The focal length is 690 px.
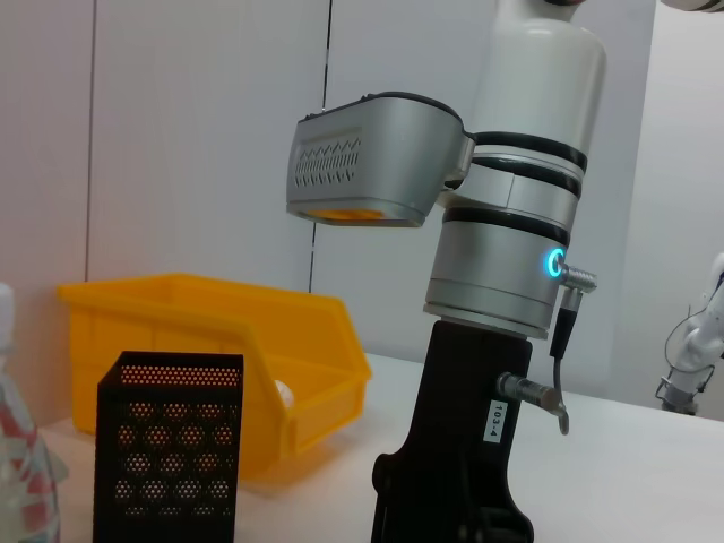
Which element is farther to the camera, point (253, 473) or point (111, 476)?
point (253, 473)

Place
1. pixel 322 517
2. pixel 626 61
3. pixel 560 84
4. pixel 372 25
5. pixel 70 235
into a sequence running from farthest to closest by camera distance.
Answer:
pixel 372 25
pixel 626 61
pixel 70 235
pixel 322 517
pixel 560 84

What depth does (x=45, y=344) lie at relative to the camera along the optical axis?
578 millimetres

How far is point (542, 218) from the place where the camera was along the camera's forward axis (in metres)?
0.320

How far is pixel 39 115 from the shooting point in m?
0.549

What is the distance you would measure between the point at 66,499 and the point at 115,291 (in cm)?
19.9

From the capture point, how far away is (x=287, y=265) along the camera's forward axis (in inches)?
36.95

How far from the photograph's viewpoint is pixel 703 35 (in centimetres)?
233.1

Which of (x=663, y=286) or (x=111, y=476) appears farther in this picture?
(x=663, y=286)

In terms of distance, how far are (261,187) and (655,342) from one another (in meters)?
2.007

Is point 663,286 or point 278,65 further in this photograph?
point 663,286

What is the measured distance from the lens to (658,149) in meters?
2.398

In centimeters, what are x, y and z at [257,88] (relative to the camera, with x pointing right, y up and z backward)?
(-11.7, 22.4, -83.4)

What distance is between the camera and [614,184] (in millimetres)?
829

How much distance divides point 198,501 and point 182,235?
1.348 feet

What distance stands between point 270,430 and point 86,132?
313 millimetres

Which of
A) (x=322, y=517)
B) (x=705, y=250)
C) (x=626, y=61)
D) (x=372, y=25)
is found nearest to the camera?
(x=322, y=517)

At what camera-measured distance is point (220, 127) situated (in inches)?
30.44

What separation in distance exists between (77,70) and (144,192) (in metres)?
0.130

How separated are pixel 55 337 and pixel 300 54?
513mm

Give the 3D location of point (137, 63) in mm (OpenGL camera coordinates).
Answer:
(-202, 196, -646)

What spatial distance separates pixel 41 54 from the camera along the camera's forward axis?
54.6cm

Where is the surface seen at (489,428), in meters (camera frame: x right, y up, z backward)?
(0.064, -0.074, -0.330)
